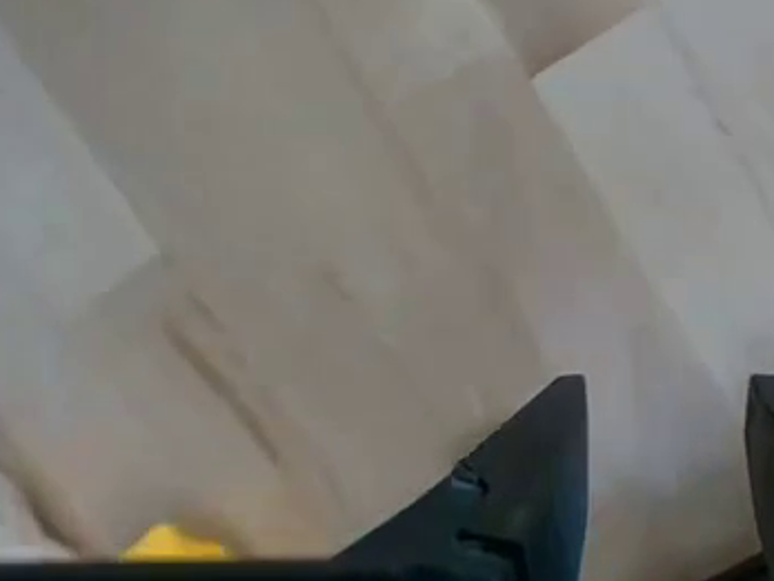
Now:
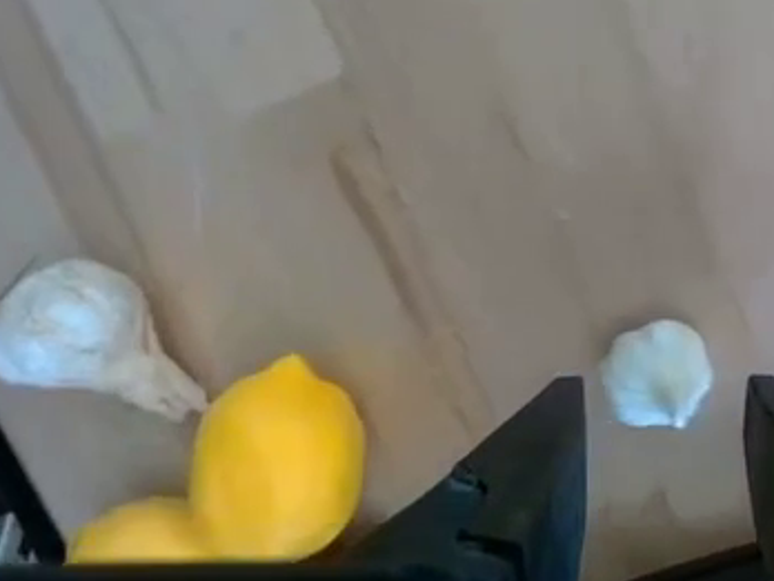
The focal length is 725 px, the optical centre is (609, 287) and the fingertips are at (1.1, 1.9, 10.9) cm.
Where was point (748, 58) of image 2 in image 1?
[535, 176]
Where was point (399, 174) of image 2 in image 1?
[232, 332]
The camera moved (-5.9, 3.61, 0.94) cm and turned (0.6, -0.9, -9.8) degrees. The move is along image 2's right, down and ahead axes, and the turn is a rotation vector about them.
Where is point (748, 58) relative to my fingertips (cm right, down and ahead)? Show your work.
Same point in image 1: (535, 176)
Lens distortion: small
With the camera's turn undone = (535, 176) rotated by (-0.6, 0.9, 9.8) degrees = (566, 174)
Disparity in x = 566 - 748 = -182 px
Pixels from centre = 566 - 609 = -43 px
Depth = (focal length · move right - pixels from centre · move ahead) / disparity = (725 · (-5.9) - (-43) · 0.94) / (-182) = (-4277.5 - (-40.42)) / (-182) = -4237.08 / (-182) = 23.3 cm
Right of the camera = (x - centre x) · depth / focal length = (748 - 609) · 23.3 / 725 = 4.5 cm
Down from the camera = (y - centre y) · depth / focal length = (58 - 287) · 23.3 / 725 = -7.4 cm
From the fingertips = (right, down, depth) - fingertips = (4.5, -7.4, 23.3) - (1.1, 1.9, 10.9) = (3.4, -9.3, 12.4) cm
Between the fingers? no
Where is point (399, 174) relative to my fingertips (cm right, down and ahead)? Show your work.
Same point in image 1: (232, 332)
Lens distortion: small
With the camera's turn undone = (232, 332) rotated by (-0.6, 0.9, 9.8) degrees = (243, 276)
Disparity in x = 243 - 399 = -156 px
Pixels from centre = 243 - 609 = -366 px
Depth = (focal length · move right - pixels from centre · move ahead) / disparity = (725 · (-5.9) - (-366) · 0.94) / (-156) = (-4277.5 - (-344.04)) / (-156) = -3933.46 / (-156) = 25.2 cm
Right of the camera = (x - centre x) · depth / focal length = (399 - 609) · 25.2 / 725 = -7.3 cm
Down from the camera = (y - centre y) · depth / focal length = (174 - 287) · 25.2 / 725 = -3.9 cm
From the fingertips = (right, down, depth) - fingertips = (-7.3, -3.9, 25.2) - (1.1, 1.9, 10.9) = (-8.4, -5.8, 14.3) cm
Between the fingers? no
